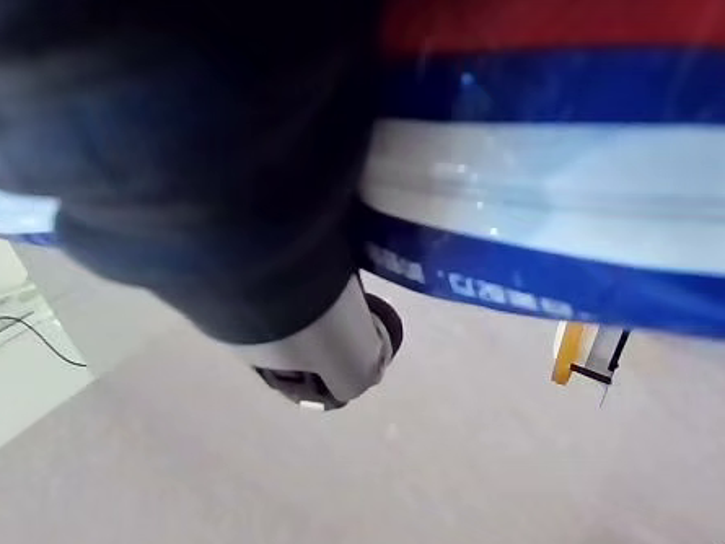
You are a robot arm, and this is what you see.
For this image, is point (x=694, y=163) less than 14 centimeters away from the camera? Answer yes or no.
Yes
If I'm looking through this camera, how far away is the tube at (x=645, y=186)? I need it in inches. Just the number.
2.4
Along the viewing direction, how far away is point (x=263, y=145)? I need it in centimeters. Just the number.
6.0
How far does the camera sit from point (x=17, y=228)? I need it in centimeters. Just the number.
10.9
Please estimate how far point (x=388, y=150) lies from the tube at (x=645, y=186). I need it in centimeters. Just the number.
3.6
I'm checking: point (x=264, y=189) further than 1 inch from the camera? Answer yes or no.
Yes
